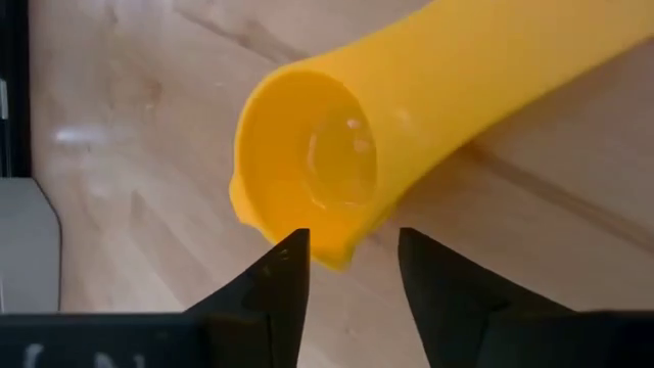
- finger alignment to the yellow cup: left 0.2 cm; up 3.2 cm
- jaw tips to the yellow cup forward along the tool axis: 2.6 cm
